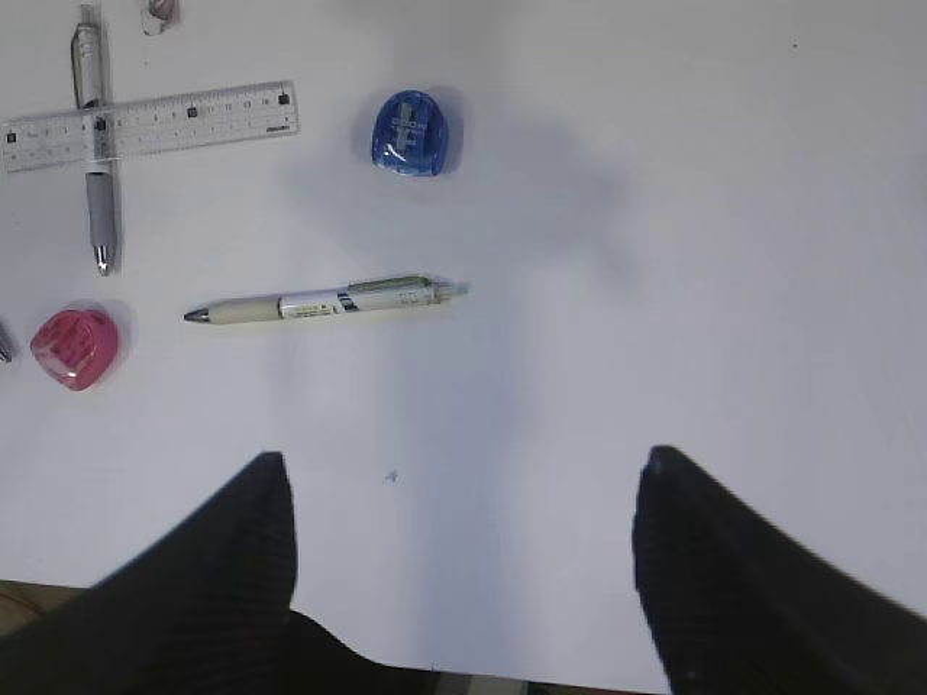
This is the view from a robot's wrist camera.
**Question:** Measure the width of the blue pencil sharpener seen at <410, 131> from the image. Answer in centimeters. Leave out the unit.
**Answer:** 3.6

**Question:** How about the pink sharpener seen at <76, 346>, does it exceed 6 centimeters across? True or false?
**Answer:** False

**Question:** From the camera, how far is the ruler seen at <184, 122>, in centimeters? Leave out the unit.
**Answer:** 38.9

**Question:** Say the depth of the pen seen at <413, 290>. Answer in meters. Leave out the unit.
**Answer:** 0.362

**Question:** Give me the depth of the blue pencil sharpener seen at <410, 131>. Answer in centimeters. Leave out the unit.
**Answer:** 35.4

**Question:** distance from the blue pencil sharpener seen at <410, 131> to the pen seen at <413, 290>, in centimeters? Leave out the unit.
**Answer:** 7.9

